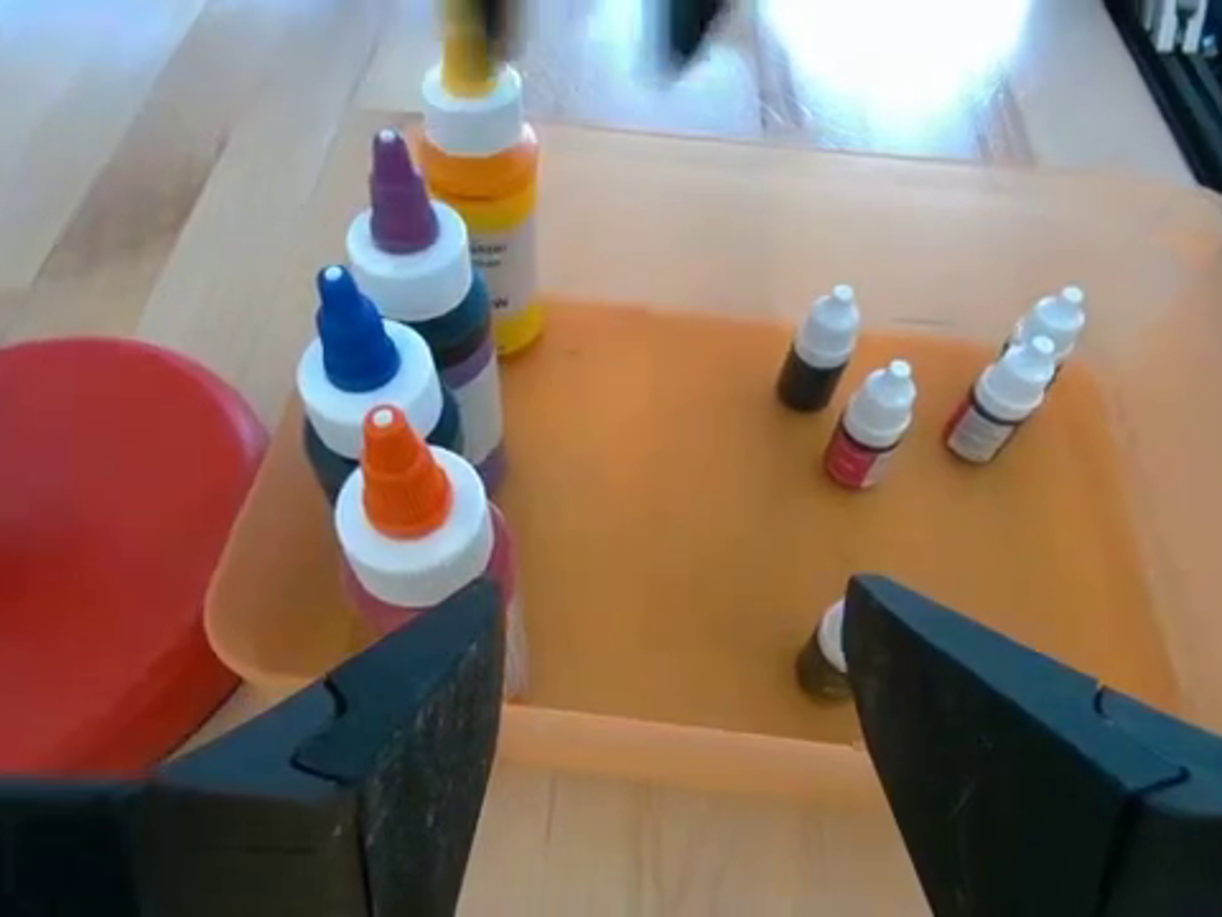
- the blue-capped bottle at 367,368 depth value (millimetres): 157
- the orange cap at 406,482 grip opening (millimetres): 14
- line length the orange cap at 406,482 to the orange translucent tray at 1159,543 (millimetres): 243
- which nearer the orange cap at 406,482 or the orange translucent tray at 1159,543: orange cap
